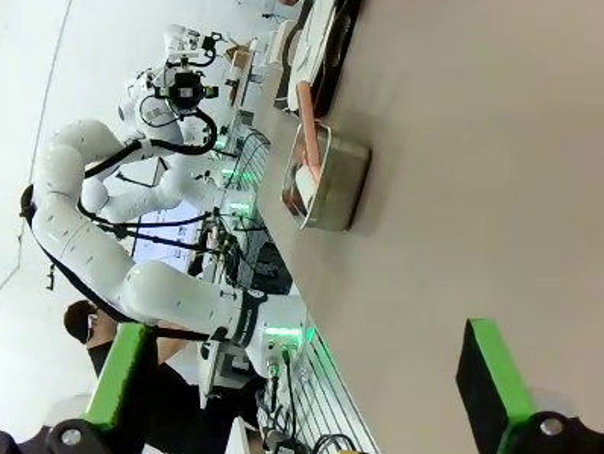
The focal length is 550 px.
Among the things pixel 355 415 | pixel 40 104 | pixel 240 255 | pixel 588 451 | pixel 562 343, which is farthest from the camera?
pixel 40 104

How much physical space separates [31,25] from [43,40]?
6.54 inches

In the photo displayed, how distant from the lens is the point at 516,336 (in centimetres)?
32.6

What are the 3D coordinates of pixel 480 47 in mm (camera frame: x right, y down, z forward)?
(155, -154, 440)

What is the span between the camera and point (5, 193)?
425.2 cm

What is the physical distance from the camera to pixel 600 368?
252 mm

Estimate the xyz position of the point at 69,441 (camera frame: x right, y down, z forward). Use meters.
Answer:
(-0.043, 0.040, 0.090)

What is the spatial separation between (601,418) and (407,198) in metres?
0.312

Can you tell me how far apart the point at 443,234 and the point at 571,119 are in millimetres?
157

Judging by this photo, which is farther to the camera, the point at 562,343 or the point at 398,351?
the point at 398,351

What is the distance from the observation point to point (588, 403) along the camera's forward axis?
0.254 meters

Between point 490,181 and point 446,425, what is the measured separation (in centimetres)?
18.4

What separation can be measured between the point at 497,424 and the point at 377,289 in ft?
1.450

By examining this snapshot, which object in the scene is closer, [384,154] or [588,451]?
[588,451]

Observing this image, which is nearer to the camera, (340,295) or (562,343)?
(562,343)

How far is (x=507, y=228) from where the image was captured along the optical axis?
361 mm

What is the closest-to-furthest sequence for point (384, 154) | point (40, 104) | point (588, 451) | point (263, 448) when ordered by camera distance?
point (588, 451) → point (384, 154) → point (263, 448) → point (40, 104)

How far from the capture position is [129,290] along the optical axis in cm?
104.1

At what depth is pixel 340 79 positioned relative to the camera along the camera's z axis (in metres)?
0.831

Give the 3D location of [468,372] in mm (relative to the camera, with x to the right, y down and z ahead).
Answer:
(41, 36, 128)

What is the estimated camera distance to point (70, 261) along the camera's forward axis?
1058 mm

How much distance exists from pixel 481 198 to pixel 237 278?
79.43 inches

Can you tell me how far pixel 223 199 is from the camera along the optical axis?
2307 millimetres
